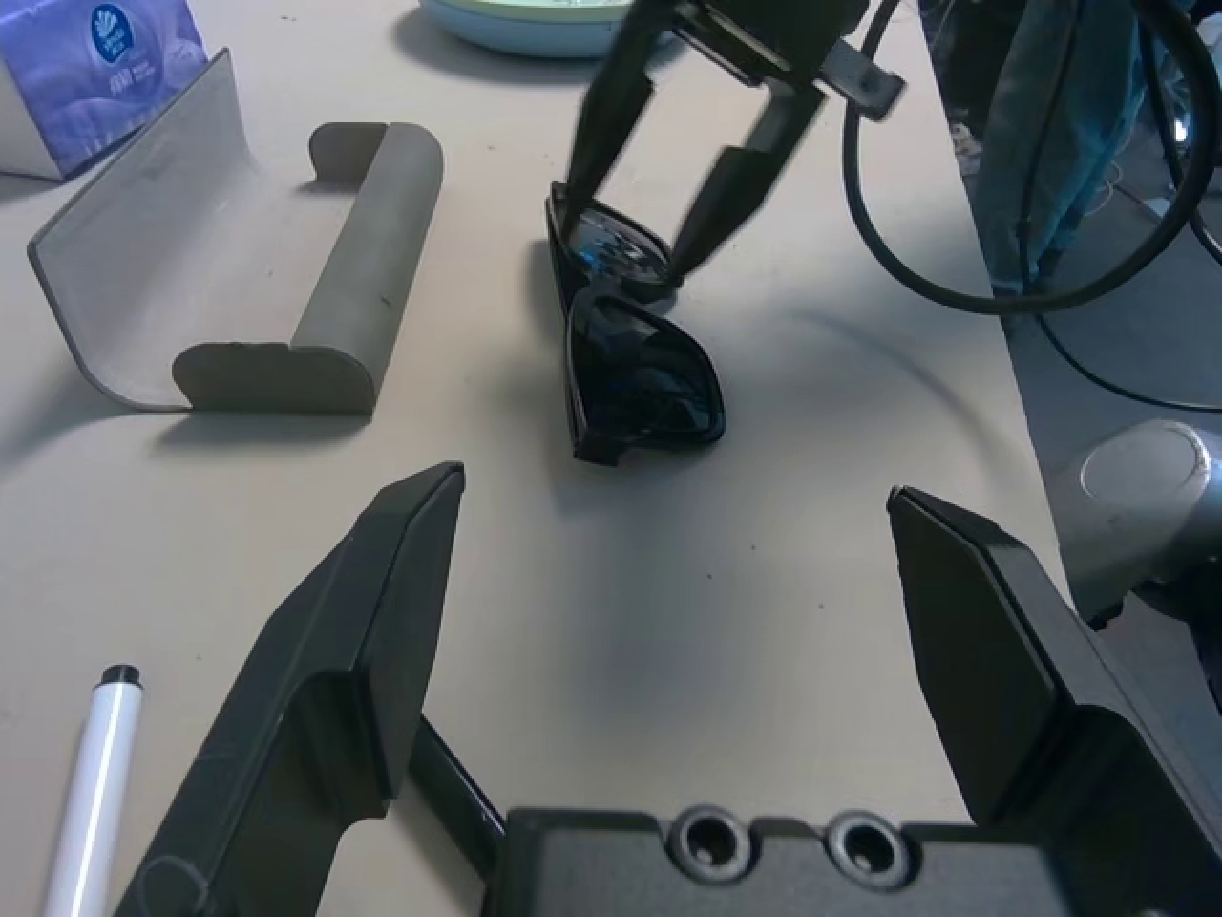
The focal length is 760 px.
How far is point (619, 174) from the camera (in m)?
0.37
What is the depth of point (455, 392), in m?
0.26
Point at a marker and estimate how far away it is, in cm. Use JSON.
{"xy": [104, 759], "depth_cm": 16.4}
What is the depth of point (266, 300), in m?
0.29
